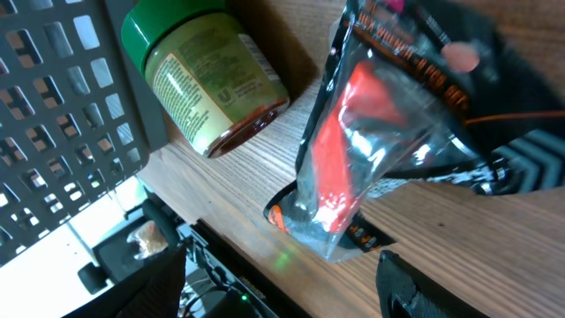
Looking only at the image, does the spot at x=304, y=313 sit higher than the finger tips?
no
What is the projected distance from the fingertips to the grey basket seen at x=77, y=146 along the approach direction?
around 17.8 centimetres
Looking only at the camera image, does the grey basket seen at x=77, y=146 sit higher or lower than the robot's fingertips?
higher
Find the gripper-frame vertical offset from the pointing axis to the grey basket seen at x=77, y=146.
down 3.1 centimetres
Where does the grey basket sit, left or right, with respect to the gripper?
left
